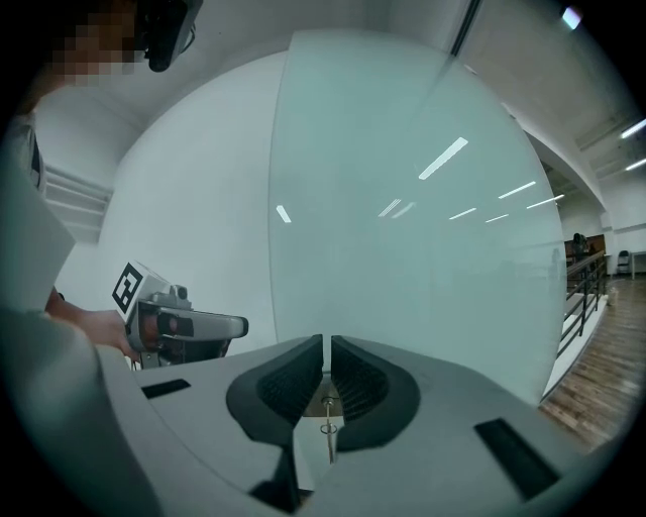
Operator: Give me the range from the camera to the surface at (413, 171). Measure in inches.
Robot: Around 8.1 inches.
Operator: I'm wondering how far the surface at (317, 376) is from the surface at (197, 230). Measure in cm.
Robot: Around 40.1 centimetres.
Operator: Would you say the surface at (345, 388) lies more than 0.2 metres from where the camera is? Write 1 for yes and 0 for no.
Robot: 0
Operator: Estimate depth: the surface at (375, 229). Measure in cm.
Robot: Around 19.3 centimetres.
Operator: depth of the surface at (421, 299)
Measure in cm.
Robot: Around 18.4 centimetres.
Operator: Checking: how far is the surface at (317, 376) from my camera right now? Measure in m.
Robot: Around 0.094 metres.
